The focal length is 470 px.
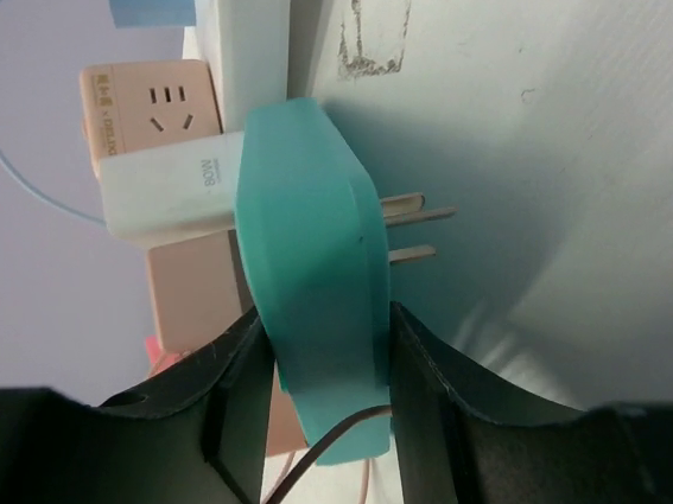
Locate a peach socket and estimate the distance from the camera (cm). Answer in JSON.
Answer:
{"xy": [150, 107], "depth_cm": 20.8}

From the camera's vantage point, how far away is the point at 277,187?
10.2 cm

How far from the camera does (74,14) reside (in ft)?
1.279

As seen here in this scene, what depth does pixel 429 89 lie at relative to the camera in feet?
0.499

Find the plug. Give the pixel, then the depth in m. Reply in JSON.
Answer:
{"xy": [309, 262], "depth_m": 0.101}

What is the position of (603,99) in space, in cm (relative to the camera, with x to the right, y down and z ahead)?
(6.0, -3.4, 10.4)

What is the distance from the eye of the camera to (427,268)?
0.534 ft

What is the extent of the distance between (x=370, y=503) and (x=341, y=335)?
136 millimetres

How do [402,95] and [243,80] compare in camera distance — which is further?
[243,80]

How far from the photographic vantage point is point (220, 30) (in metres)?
0.186

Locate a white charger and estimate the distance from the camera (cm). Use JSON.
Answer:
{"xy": [173, 183], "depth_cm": 16.8}

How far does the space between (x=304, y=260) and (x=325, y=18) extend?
0.144 metres

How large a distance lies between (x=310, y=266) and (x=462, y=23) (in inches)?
3.53

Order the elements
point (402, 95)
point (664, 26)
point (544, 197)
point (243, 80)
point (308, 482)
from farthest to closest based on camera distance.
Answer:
point (308, 482), point (243, 80), point (402, 95), point (544, 197), point (664, 26)

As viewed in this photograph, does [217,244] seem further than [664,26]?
Yes

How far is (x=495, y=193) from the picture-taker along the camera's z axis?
0.437 ft

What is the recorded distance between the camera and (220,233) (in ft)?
0.563

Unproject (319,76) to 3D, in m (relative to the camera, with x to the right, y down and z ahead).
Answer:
(-0.008, -0.079, 0.211)

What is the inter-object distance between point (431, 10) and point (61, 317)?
2.268 ft

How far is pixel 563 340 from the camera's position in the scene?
0.391 feet
